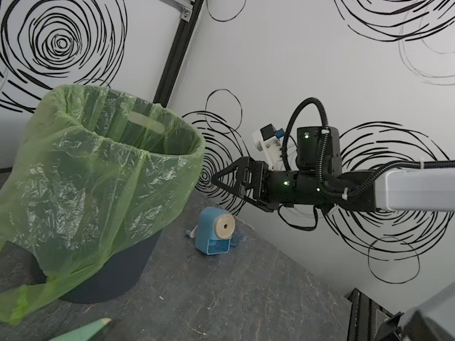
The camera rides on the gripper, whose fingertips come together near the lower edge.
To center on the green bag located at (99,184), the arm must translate left.
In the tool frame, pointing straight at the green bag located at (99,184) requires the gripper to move down.
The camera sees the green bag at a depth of 324 millimetres.
